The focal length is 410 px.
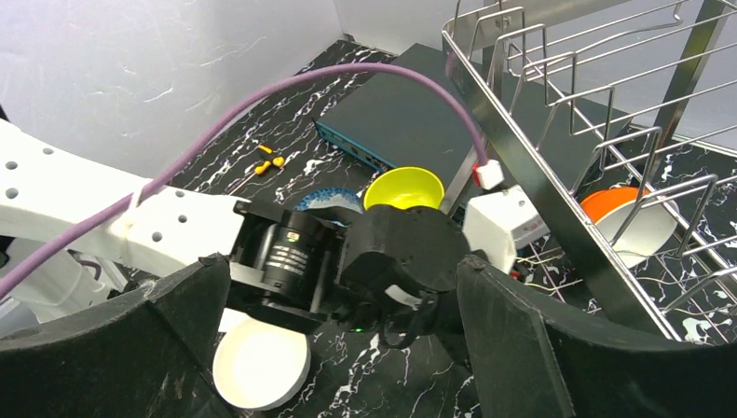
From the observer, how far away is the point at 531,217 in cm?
29.1

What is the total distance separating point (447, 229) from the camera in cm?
26.1

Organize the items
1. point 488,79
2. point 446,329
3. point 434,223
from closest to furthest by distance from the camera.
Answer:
point 434,223
point 488,79
point 446,329

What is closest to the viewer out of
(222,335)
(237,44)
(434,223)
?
(434,223)

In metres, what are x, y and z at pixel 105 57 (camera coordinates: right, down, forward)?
(-0.435, -0.251, 0.658)

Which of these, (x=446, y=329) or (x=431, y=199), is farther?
(x=431, y=199)

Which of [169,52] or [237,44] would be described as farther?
[237,44]

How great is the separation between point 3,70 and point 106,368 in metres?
0.72

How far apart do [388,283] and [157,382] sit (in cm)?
16.5

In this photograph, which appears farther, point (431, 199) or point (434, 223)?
point (431, 199)

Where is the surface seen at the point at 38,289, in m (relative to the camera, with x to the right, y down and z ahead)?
(-0.313, 0.076, 0.372)

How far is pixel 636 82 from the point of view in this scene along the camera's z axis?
644mm

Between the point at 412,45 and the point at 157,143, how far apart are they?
575mm

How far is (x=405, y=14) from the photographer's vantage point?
85.6 centimetres

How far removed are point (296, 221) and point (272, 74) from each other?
2.420 ft

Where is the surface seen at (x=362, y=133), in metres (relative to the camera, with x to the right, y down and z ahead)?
(-0.010, -0.132, 0.717)

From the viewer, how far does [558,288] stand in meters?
0.52

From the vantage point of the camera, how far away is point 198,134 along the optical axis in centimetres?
84.4

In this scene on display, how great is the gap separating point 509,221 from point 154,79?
70.4cm

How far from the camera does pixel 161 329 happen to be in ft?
0.32

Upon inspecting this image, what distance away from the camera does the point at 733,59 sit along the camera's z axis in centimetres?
54.6

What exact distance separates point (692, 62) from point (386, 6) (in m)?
0.65

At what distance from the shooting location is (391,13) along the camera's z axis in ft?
2.89
